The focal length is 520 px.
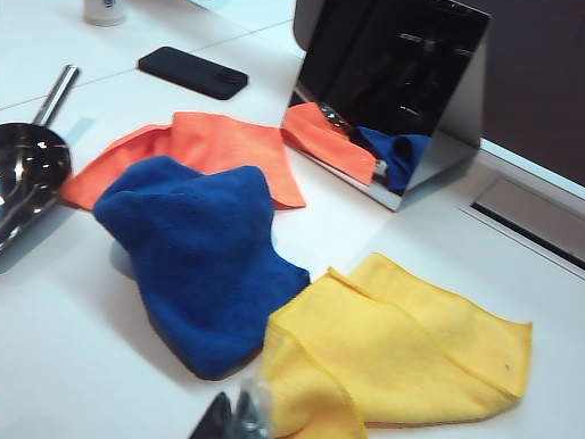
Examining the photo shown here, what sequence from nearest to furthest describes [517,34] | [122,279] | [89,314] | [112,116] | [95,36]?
[89,314], [122,279], [517,34], [112,116], [95,36]

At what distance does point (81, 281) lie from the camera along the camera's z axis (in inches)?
18.72

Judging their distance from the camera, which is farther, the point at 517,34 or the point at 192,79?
the point at 192,79

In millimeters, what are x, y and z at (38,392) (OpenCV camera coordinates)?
(-192, 131, 395)

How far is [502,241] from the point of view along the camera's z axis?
600 mm

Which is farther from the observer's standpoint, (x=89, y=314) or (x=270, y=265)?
(x=270, y=265)

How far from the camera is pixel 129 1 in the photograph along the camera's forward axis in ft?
3.194

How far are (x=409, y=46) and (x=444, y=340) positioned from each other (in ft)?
1.010

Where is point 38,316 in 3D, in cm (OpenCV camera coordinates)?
(-21.7, 8.3, 44.3)

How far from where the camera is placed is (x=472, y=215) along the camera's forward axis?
24.66 inches

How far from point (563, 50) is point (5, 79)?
2.381ft

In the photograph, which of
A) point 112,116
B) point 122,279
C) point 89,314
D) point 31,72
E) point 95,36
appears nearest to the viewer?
point 89,314

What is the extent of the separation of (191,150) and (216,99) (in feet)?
0.614

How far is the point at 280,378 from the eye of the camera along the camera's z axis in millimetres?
386

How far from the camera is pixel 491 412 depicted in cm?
42.6

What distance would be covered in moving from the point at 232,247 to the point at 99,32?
592mm

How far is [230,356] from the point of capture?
420mm

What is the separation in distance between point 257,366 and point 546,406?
0.806 feet

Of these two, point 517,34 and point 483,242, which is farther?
point 517,34

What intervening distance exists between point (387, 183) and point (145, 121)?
0.329 m

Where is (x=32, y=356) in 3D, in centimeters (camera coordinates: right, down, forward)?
(-20.8, 10.9, 41.6)

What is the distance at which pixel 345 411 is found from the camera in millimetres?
378

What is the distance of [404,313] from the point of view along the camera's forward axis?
0.462 meters
